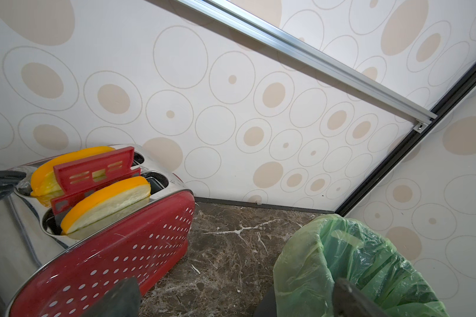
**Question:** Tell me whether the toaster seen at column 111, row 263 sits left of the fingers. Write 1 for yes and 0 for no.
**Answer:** 1

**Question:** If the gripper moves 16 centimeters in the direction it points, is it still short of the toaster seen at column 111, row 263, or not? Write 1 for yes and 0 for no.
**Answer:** 0

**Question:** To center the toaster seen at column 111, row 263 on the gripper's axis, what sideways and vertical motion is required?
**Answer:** 14.2 centimeters left, then 10.0 centimeters down

